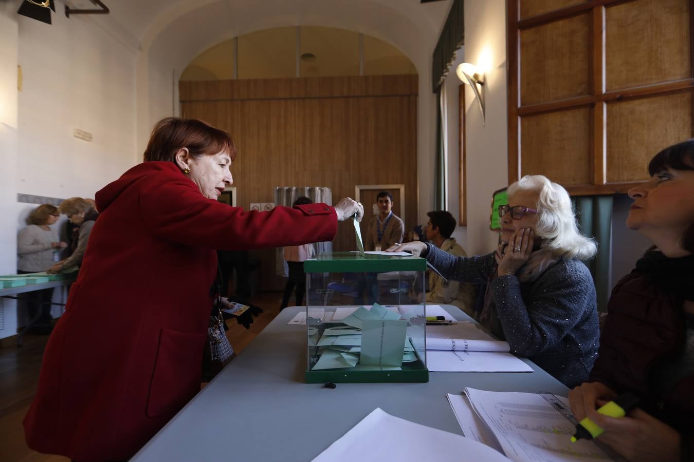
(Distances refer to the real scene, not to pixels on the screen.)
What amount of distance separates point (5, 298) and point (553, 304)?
4604mm

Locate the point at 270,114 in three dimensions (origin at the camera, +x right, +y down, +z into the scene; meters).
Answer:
(-1.37, -2.08, 6.53)

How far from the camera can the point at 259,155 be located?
21.4 ft

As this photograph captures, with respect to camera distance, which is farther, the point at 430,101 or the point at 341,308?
the point at 430,101

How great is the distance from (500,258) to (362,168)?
207 inches

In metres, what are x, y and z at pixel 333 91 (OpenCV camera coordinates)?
(-0.24, -2.47, 6.47)

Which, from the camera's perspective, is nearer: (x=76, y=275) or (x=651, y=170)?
(x=651, y=170)

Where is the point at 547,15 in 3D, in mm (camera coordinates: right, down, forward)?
(1267, -1361, 2303)

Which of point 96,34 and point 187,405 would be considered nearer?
point 187,405

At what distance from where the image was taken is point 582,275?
1.18m

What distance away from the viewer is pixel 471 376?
92 cm

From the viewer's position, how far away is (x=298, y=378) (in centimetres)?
92

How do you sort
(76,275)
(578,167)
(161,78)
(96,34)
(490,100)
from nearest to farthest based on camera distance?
(578,167) < (490,100) < (76,275) < (96,34) < (161,78)

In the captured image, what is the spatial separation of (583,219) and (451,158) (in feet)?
8.78

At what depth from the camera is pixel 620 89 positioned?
6.90 ft

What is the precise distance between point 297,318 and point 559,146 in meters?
1.95

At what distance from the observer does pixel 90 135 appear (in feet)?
15.3

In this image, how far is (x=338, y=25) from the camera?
6.46m

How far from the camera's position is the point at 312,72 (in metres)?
6.57

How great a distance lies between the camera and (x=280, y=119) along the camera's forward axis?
653cm

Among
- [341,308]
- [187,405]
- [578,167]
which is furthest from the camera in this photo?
[578,167]

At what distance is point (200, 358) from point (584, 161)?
2345mm

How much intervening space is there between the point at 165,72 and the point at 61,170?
2749 millimetres
